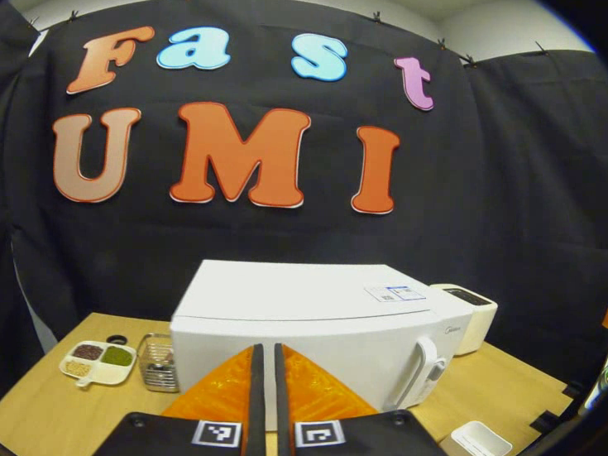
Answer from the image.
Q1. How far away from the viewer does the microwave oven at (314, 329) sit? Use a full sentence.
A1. The range from the camera to the microwave oven at (314, 329) is 26.6 cm.

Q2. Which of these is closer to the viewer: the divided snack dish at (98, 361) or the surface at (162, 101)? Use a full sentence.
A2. Weighing the divided snack dish at (98, 361) against the surface at (162, 101) for camera distance, the nearer is the divided snack dish at (98, 361).

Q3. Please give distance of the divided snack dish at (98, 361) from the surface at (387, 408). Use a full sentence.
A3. Measured point to point, the divided snack dish at (98, 361) and the surface at (387, 408) are 57.8 cm apart.

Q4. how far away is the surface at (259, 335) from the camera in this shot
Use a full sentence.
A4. Relative to the camera, the surface at (259, 335) sits at a depth of 24.4 cm.

